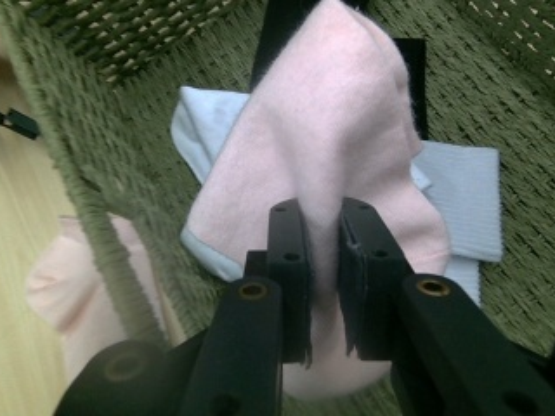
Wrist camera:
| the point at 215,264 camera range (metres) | 0.23 |
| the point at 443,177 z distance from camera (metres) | 0.22 |
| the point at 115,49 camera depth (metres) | 0.27 |
